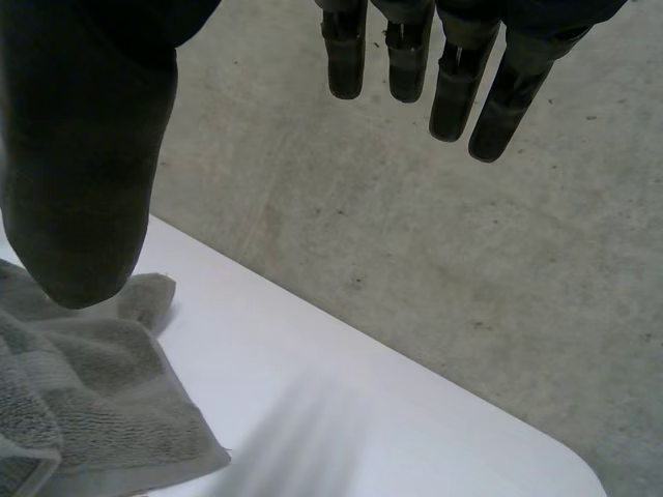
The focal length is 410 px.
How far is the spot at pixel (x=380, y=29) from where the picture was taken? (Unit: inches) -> 24.4 in
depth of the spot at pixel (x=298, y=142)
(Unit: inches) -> 26.8 in
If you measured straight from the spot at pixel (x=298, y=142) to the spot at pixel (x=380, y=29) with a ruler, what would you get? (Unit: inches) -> 8.4 in
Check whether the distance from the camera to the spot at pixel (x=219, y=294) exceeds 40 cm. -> yes
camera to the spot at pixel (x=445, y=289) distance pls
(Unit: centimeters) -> 65.2 cm
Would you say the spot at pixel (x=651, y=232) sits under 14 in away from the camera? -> no
